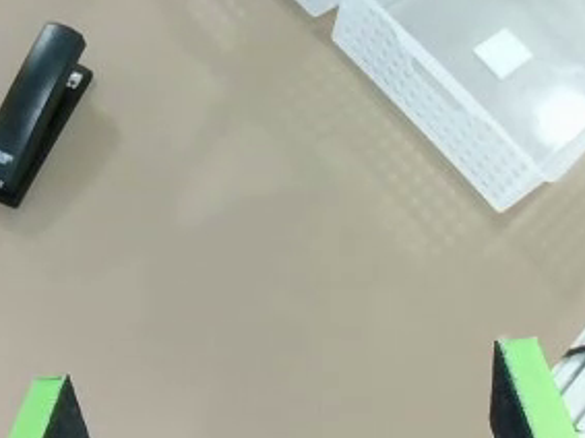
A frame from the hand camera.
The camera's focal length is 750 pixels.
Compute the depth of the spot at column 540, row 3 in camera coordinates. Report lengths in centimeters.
67.1
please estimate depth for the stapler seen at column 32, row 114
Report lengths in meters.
0.443
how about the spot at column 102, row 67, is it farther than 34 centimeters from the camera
Yes.
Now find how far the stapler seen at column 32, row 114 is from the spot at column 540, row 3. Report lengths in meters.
0.481
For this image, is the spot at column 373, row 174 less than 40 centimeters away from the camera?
No.
